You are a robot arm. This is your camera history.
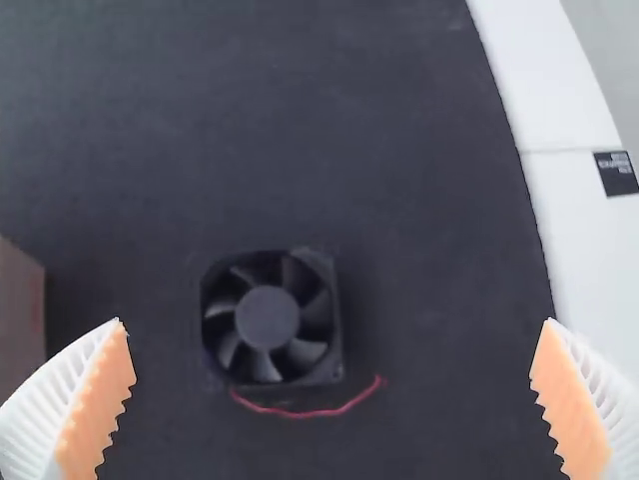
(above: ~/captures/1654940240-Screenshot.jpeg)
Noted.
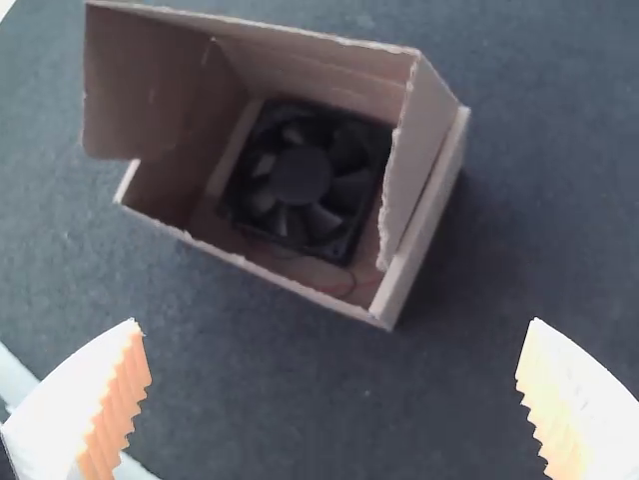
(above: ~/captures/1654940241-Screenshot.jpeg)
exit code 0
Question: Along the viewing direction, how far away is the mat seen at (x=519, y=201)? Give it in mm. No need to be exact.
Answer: roughly 353 millimeters

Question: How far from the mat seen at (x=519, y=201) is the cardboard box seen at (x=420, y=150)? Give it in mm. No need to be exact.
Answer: roughly 130 millimeters

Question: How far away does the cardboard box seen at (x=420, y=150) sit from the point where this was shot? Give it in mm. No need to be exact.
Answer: roughly 256 millimeters

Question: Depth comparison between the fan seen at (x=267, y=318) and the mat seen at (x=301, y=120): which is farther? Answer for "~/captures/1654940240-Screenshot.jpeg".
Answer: the mat

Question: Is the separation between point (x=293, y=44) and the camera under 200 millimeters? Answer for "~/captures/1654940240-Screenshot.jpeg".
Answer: no

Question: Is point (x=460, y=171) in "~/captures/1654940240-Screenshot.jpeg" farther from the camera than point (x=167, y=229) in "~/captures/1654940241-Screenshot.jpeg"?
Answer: yes

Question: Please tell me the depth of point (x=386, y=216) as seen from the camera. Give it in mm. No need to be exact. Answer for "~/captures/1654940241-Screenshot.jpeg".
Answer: roughly 251 millimeters

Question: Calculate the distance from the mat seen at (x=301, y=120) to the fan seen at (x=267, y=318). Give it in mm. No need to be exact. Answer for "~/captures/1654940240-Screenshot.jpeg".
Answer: roughly 173 millimeters

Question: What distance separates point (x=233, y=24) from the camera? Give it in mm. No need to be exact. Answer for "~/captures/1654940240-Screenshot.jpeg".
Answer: roughly 475 millimeters

